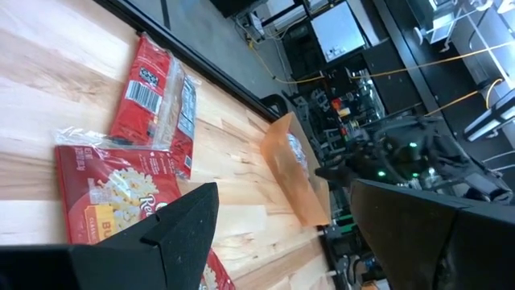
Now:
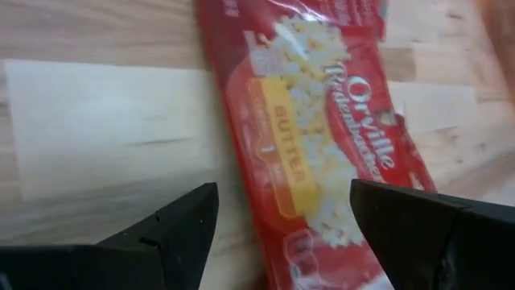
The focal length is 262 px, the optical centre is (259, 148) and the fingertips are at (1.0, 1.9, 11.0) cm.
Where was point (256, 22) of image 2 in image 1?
[96, 173]
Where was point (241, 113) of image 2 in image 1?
[78, 227]
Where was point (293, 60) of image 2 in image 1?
[119, 194]
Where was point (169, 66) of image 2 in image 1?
[30, 199]
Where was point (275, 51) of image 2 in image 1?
[107, 189]
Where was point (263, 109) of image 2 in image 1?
[94, 224]
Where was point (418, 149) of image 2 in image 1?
[217, 248]
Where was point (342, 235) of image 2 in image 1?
out of view
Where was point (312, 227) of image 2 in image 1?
out of view
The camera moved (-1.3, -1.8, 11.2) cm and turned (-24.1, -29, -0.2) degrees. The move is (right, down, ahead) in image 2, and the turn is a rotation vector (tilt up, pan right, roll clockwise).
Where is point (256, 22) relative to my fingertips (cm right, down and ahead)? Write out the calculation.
In image 1: (96, 173)
Lens distortion: small
Without the rotation = (96, 173) rotated by (24.1, 29, 0.2) degrees = (244, 62)
Disparity in y = 62 − 22 = 40 px
Pixels from centre = 62 − 148 = -86 px
Depth = (focal length × move down − pixels from centre × move ahead) ÷ disparity = (262 × (-1.8) − (-86) × 11.2) ÷ 40 = (-471.6 − (-963.2)) ÷ 40 = 491.6 ÷ 40 = 12.3 cm
Right of the camera = (x − centre x) × depth ÷ focal length = (256 − 259) × 12.3 ÷ 262 = -0.1 cm
Down from the camera = (y − centre y) × depth ÷ focal length = (22 − 148) × 12.3 ÷ 262 = -5.9 cm
From the fingertips = (right, down, depth) − fingertips = (-0.1, -5.9, 12.3) − (1.0, 1.9, 11.0) = (-1.1, -7.8, 1.3) cm
Would closing now pinch that exact spot? no
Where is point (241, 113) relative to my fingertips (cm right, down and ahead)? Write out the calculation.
In image 1: (78, 227)
Lens distortion: small
Without the rotation = (78, 227) rotated by (24.1, 29, 0.2) degrees = (237, 108)
Disparity in y = 108 − 113 = -5 px, too small to triangulate
Depth ≈ 11.1 cm
Right of the camera = (x − centre x) × depth ÷ focal length = (241 − 259) × 11.1 ÷ 262 = -0.8 cm
Down from the camera = (y − centre y) × depth ÷ focal length = (113 − 148) × 11.1 ÷ 262 = -1.5 cm
From the fingertips = (right, down, depth) − fingertips = (-0.8, -1.5, 11.1) − (1.0, 1.9, 11.0) = (-1.8, -3.4, 0.1) cm
Would closing now pinch that exact spot? no
